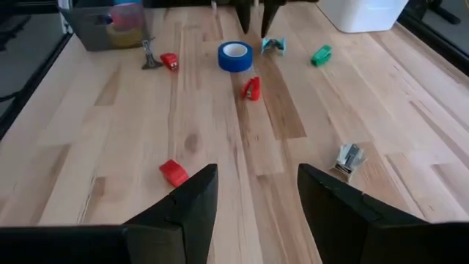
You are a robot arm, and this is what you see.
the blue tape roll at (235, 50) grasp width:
5.8cm
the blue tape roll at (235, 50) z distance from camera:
43.4cm
